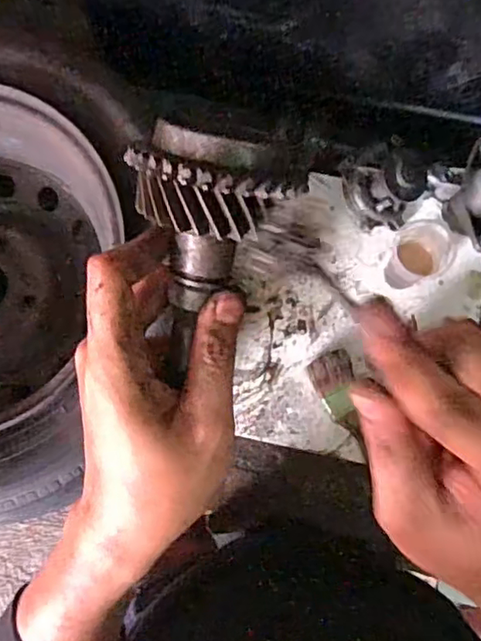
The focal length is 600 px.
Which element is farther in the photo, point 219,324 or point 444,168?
point 444,168

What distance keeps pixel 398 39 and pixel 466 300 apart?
0.310 meters

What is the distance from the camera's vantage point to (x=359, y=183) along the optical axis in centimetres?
77.8

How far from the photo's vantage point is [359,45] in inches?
28.49

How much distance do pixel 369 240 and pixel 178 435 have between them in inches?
23.70

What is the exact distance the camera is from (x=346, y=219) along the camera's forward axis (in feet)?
2.678

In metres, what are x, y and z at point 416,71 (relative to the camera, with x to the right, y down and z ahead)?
(0.195, -0.274, 0.736)

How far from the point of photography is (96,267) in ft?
0.772

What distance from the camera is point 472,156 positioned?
0.785 m

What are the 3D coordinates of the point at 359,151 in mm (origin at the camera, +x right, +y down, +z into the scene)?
(144, -202, 783)

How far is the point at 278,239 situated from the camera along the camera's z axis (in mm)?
803

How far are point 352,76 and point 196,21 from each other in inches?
7.31

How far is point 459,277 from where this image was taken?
0.800 meters

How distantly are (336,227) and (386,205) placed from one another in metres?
0.067

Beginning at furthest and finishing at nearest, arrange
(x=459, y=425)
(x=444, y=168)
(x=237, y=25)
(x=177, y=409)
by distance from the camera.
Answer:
(x=444, y=168), (x=237, y=25), (x=177, y=409), (x=459, y=425)

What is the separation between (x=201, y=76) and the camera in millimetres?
722

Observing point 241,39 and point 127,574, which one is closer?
point 127,574

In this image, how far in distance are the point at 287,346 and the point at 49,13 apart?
0.584 m

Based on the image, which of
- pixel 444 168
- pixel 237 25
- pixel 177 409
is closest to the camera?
pixel 177 409

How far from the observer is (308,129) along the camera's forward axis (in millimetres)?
768

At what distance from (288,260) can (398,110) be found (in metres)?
0.210

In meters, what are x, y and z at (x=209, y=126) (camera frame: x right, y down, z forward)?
(-0.039, -0.226, 0.748)

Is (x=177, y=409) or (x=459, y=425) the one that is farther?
(x=177, y=409)
